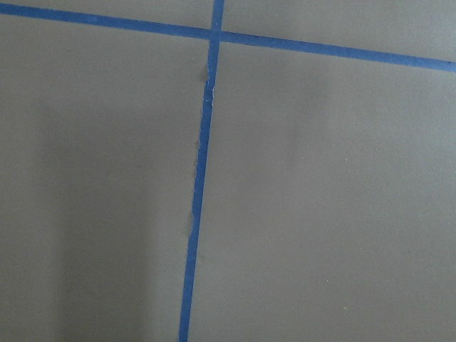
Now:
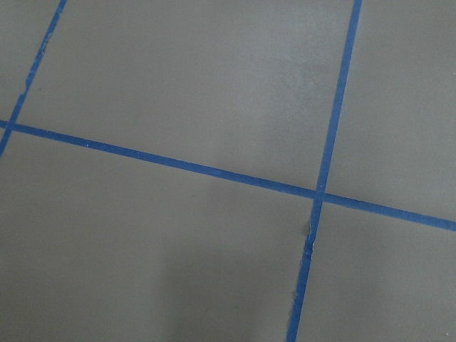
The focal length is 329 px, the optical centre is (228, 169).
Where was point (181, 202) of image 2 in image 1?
[55, 61]
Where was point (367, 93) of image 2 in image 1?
out of view
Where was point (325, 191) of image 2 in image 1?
[222, 29]
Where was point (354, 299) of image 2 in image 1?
[258, 140]
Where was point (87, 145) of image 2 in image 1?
out of view
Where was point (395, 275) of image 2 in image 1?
[298, 110]
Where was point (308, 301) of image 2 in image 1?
[212, 149]
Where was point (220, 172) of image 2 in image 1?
[97, 19]
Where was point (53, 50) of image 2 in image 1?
out of view
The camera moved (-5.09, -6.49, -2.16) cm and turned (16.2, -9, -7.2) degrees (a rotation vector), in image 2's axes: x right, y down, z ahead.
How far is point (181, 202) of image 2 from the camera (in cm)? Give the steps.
In image 1: (55, 61)
Lens distortion: small
Without the rotation = (55, 61) rotated by (-16.2, 9, 7.2) degrees = (131, 146)
Parallax in y = 146 - 202 = -56 px
Pixels from centre = 146 - 169 = -23 px
Depth = (focal length * move down - pixels from centre * move ahead) / parallax = (329 * (-6.49) - (-23) * (-2.16)) / (-56) = (-2135.21 - 49.68) / (-56) = -2184.89 / (-56) = 39.0 cm
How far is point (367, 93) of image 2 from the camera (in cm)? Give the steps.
In image 1: out of view, so can't triangulate
Estimated depth: about 39.7 cm
